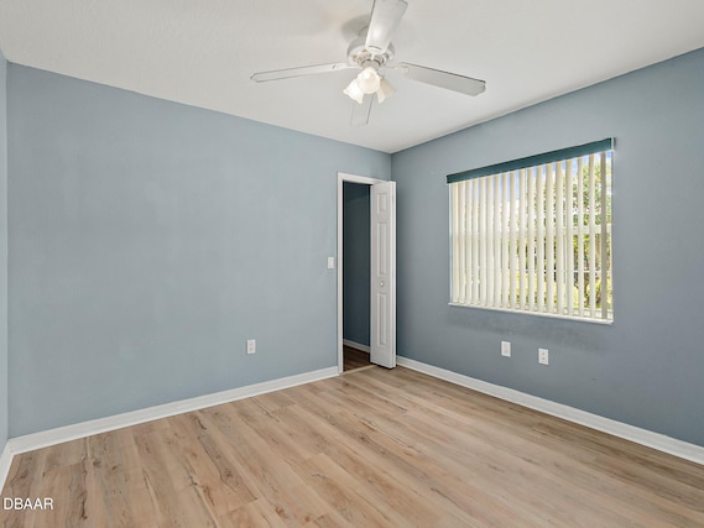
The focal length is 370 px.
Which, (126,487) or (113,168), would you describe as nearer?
(126,487)

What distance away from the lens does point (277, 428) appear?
2.65 metres

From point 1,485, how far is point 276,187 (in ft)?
8.80

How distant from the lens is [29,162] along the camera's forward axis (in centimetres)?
235

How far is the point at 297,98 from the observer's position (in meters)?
2.84

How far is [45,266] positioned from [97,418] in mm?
1095

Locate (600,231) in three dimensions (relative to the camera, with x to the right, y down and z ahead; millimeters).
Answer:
(1758, -228, 2642)

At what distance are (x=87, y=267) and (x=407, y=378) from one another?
9.53 feet

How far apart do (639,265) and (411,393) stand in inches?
78.3

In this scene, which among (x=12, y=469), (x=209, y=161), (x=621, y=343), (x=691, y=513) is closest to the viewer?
(x=691, y=513)

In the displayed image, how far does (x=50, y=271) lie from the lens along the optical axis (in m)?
2.42

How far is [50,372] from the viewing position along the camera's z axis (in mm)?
2415

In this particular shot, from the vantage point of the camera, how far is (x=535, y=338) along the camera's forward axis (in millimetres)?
3040

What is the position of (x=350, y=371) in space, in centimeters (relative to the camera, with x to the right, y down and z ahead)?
(-1, 115, 399)

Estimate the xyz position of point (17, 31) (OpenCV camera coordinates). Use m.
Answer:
(-1.80, -1.26, 1.99)

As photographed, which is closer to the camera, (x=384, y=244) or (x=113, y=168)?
(x=113, y=168)

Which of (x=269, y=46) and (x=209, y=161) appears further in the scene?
(x=209, y=161)

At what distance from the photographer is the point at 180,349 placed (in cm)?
293

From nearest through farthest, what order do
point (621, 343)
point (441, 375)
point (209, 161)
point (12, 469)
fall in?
point (12, 469) → point (621, 343) → point (209, 161) → point (441, 375)

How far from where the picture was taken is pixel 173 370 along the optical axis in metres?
2.90

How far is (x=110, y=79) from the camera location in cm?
254

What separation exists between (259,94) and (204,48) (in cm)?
63

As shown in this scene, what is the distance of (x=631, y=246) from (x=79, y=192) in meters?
3.74
